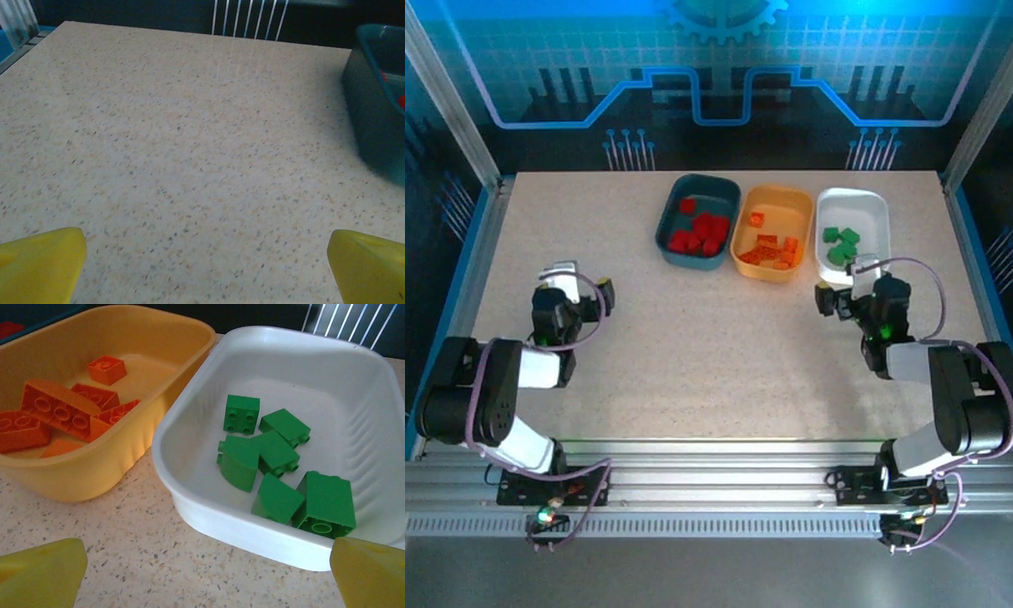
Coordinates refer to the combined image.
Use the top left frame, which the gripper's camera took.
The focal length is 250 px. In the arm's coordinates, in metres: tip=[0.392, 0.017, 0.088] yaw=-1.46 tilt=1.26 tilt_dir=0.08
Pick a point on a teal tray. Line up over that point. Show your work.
Teal tray: pixel (373, 121)
Going straight down, the gripper lands at: (193, 298)
Gap right in the picture ≈ 0.158 m
Gap up in the picture ≈ 0.138 m
Picture right, in the arm's axes = (cos(yaw), sin(yaw)) = (cos(-1.46), sin(-1.46)) = (0.111, -0.994)
Picture up, in the arm's axes = (-sin(yaw), cos(yaw)) = (0.994, 0.111)
Move = gap right * picture right + gap up * picture up = 0.158 * (0.111, -0.994) + 0.138 * (0.994, 0.111) = (0.155, -0.142) m
New position = tip + move = (0.392, 0.017) + (0.155, -0.142) = (0.547, -0.125) m
Length of the move = sqrt(0.155^2 + (-0.142)^2) = 0.210 m
Lined up to begin with (within 0.02 m)? 0.210 >= 0.02, so no
